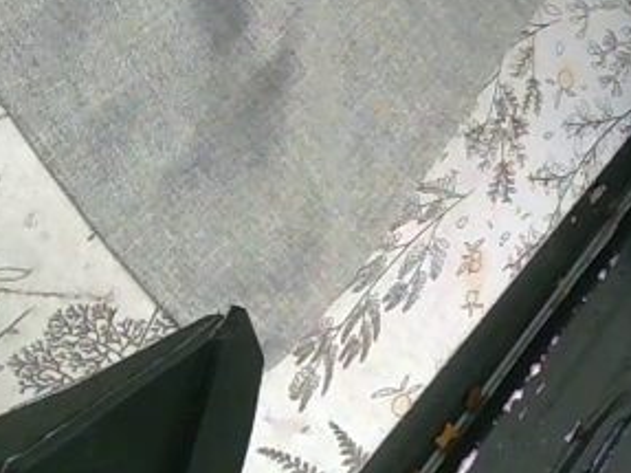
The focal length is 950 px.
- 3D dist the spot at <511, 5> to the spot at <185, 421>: 306 mm
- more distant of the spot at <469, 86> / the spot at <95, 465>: the spot at <469, 86>
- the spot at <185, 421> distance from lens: 127 mm
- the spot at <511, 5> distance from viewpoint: 391 mm
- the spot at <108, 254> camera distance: 311 mm
